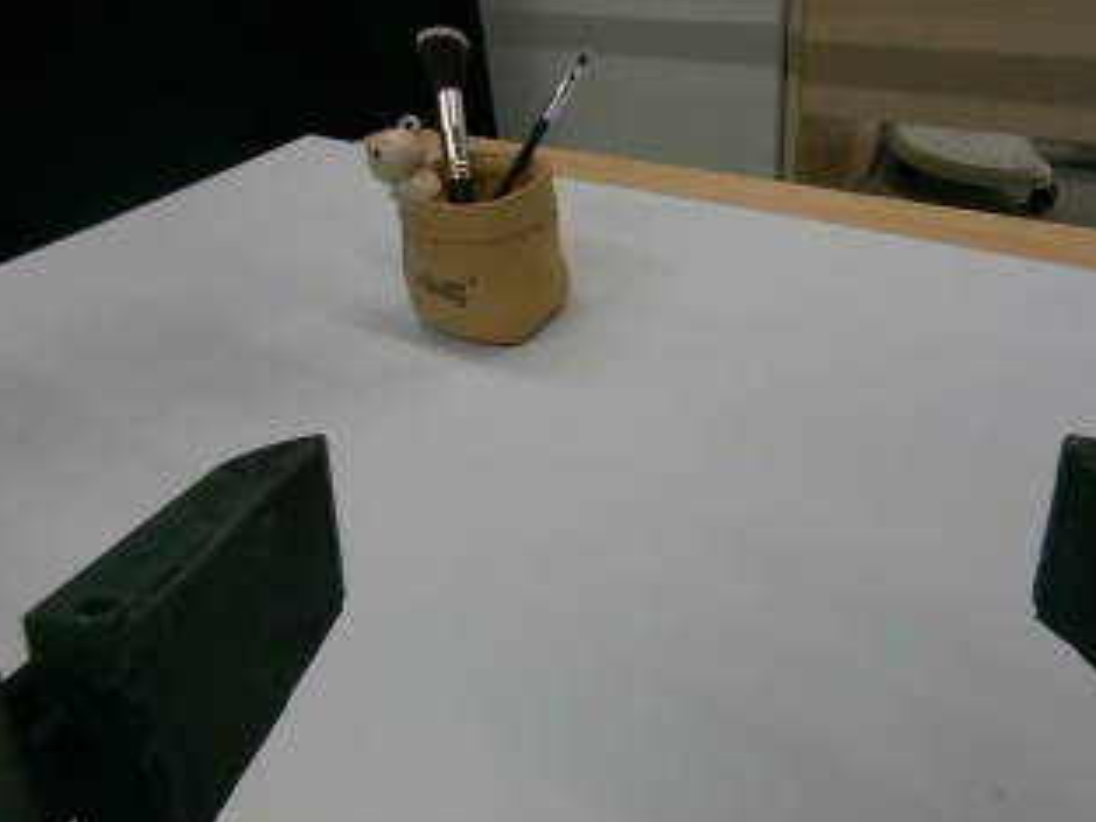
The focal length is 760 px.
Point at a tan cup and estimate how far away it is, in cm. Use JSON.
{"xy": [481, 253], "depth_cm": 35.5}
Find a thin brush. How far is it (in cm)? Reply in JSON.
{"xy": [442, 40], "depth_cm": 36.6}
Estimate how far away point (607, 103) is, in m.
1.62
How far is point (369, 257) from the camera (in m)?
0.48
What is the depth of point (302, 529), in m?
0.08
